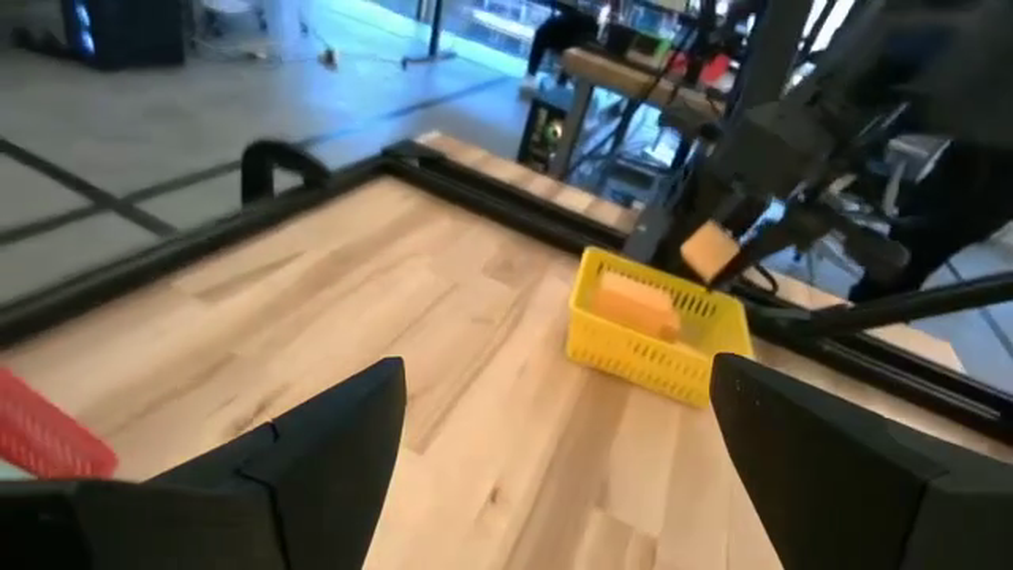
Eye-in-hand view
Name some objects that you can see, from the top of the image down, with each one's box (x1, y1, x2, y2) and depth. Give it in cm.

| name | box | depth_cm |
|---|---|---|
| wooden workbench | [562, 48, 723, 119] | 164.7 |
| wooden workbench | [2, 179, 1011, 570] | 34.2 |
| yellow plastic basket | [567, 247, 753, 407] | 48.6 |

